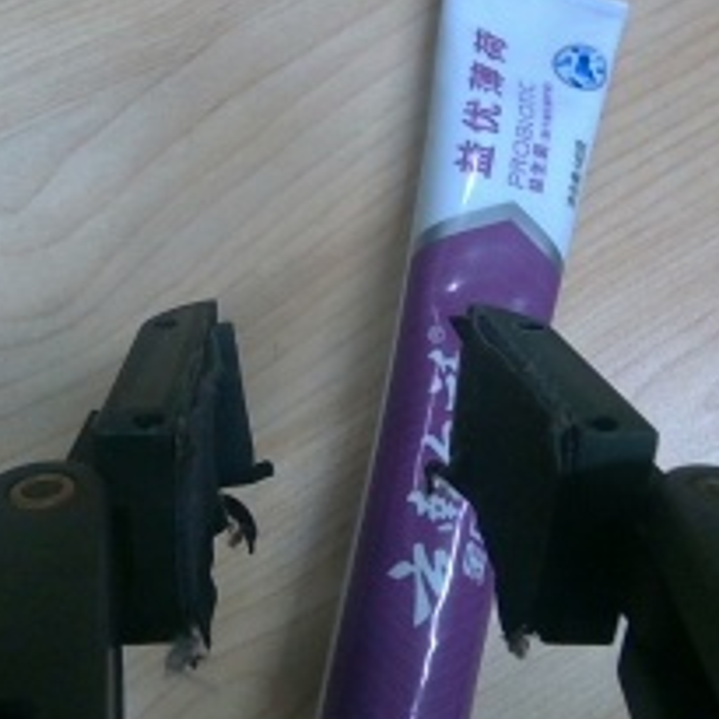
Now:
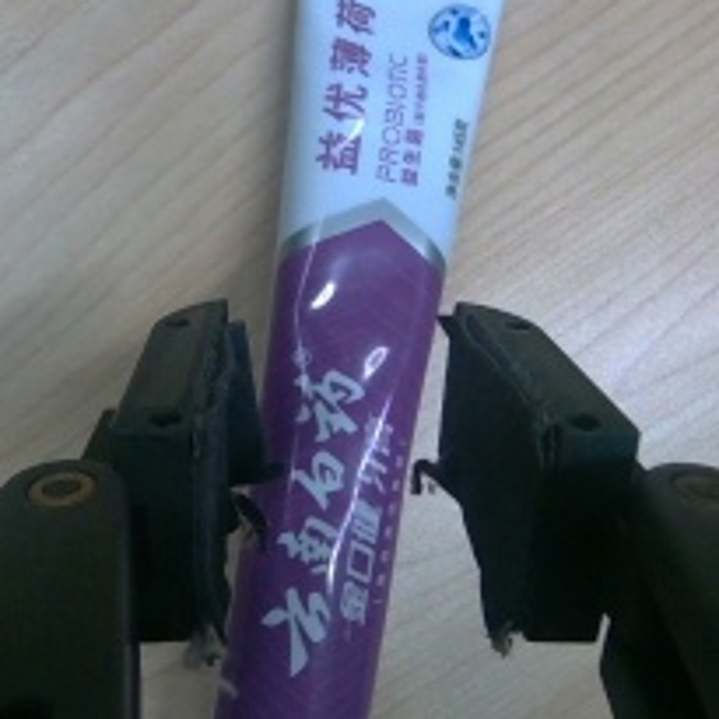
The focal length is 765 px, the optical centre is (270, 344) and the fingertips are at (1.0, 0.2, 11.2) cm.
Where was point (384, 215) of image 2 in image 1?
[513, 216]
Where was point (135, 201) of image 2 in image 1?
[278, 194]
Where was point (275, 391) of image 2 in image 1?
[403, 365]
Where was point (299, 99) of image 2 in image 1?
[440, 111]
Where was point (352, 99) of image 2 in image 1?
[488, 115]
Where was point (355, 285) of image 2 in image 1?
[484, 275]
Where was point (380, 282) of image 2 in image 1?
[506, 274]
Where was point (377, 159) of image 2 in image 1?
[508, 167]
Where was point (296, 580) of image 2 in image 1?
[423, 536]
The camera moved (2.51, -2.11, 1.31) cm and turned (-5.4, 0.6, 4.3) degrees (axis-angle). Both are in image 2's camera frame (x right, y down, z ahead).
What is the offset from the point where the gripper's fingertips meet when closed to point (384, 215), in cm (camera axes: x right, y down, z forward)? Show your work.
Match in image 1: (513, 216)
Lens distortion: small
With the camera's turn undone = (513, 216) rotated by (5.4, -0.6, -4.3) degrees = (496, 123)
Parallax in x = 496 - 384 = 112 px
Pixels from centre = 496 - 270 = 226 px
Depth = (focal length * move right - pixels from centre * move ahead) / parallax = (765 * 2.51 - 226 * 1.31) / 112 = (1920.15 - 296.06) / 112 = 1624.09 / 112 = 14.5 cm
Right of the camera = (x - centre x) * depth / focal length = (384 - 270) * 14.5 / 765 = 2.2 cm
Down from the camera = (y - centre y) * depth / focal length = (215 - 344) * 14.5 / 765 = -2.4 cm
Offset = (right, down, depth) - fingertips = (2.2, -2.4, 14.5) - (1.0, 0.2, 11.2) = (1.2, -2.6, 3.3) cm
Between the fingers? no
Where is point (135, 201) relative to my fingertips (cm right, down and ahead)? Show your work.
Match in image 1: (278, 194)
Lens distortion: small
With the camera's turn undone = (278, 194) rotated by (5.4, -0.6, -4.3) degrees = (256, 118)
Parallax in x = 256 - 135 = 121 px
Pixels from centre = 256 - 270 = -14 px
Depth = (focal length * move right - pixels from centre * move ahead) / parallax = (765 * 2.51 - (-14) * 1.31) / 121 = (1920.15 - (-18.34)) / 121 = 1938.49 / 121 = 16.0 cm
Right of the camera = (x - centre x) * depth / focal length = (135 - 270) * 16.0 / 765 = -2.8 cm
Down from the camera = (y - centre y) * depth / focal length = (201 - 344) * 16.0 / 765 = -3.0 cm
Offset = (right, down, depth) - fingertips = (-2.8, -3.0, 16.0) - (1.0, 0.2, 11.2) = (-3.8, -3.2, 4.8) cm
Between the fingers? no
